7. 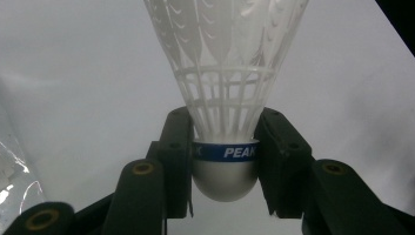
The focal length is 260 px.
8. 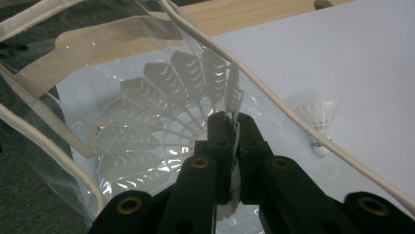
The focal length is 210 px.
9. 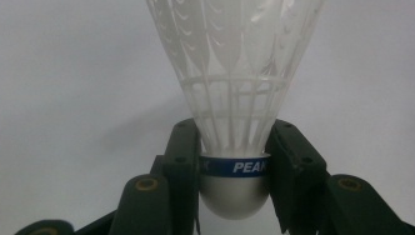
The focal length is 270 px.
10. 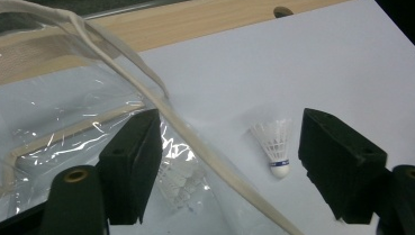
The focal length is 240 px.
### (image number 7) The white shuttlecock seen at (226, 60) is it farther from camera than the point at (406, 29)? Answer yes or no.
no

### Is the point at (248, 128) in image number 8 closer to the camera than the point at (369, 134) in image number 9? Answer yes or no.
yes

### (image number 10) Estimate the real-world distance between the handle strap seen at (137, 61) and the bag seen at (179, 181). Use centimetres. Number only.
16.3

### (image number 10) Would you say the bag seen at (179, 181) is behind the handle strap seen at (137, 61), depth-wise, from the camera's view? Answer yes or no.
yes

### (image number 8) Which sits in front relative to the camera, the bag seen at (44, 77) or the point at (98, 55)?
bag seen at (44, 77)

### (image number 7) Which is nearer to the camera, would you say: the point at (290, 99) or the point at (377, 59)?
point at (290, 99)

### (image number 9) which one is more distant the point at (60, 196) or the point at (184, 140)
point at (60, 196)

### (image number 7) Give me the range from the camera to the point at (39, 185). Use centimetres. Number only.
21.6

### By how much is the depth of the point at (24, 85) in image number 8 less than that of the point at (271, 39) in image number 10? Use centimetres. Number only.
27.3

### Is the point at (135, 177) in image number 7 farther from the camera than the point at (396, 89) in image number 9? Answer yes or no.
no

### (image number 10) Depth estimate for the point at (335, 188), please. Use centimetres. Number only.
7.9

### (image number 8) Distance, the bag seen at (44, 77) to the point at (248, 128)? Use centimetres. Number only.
19.6

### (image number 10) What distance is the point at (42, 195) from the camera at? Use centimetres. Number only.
28.2

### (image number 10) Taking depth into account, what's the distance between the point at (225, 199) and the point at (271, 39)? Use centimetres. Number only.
29.9

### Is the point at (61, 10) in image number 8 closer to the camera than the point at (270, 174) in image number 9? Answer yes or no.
no

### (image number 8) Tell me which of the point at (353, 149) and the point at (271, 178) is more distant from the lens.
point at (353, 149)

